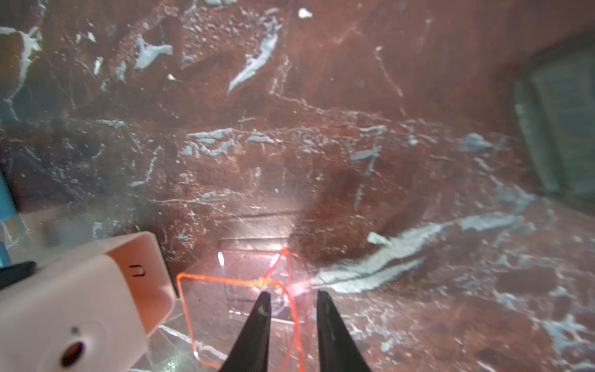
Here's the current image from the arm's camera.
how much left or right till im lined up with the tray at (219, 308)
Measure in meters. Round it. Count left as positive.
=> 0.05
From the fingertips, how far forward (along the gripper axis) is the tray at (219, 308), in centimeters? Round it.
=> 3
